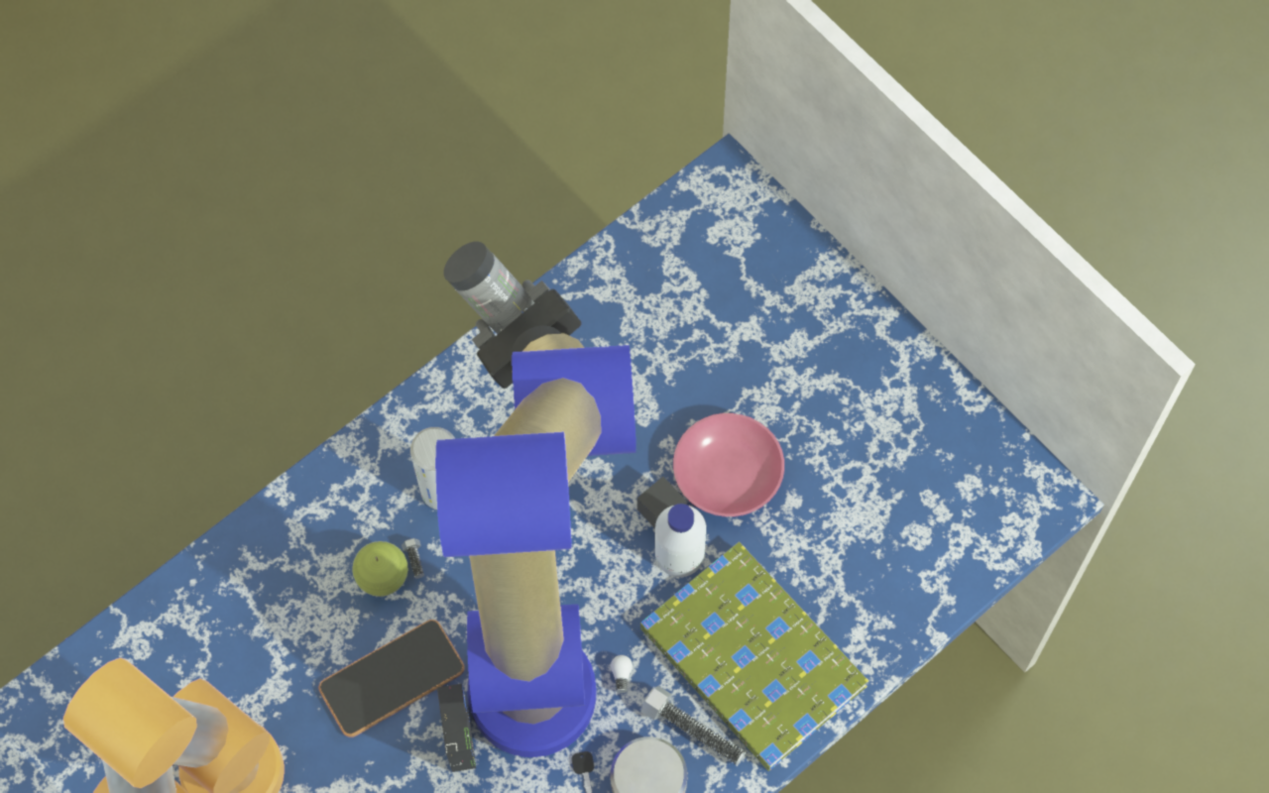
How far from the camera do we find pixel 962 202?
2450 mm

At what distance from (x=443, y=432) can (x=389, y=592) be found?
0.645 ft

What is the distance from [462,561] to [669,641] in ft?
0.861

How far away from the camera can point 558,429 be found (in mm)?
2174

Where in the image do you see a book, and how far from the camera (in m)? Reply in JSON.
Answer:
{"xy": [753, 655], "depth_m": 2.561}

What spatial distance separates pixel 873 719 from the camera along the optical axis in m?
3.235

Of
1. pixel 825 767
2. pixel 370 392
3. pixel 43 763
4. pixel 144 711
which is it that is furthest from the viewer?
pixel 370 392

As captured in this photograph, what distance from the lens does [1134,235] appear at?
3540mm

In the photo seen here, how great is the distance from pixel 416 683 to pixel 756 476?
18.29 inches

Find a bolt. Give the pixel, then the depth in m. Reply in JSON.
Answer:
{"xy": [413, 556], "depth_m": 2.620}

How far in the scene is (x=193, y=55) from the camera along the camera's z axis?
144.97 inches

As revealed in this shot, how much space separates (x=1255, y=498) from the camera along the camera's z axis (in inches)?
132.47

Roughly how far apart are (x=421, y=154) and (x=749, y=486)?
1.164 meters

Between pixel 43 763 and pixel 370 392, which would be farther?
pixel 370 392

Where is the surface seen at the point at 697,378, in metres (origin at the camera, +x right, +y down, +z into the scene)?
(0.076, -0.022, 2.723)

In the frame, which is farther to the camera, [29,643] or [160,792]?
[29,643]

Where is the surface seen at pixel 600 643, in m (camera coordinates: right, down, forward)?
(-0.039, 0.283, 2.592)

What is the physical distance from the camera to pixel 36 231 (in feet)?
11.665

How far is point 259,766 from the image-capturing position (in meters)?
2.502
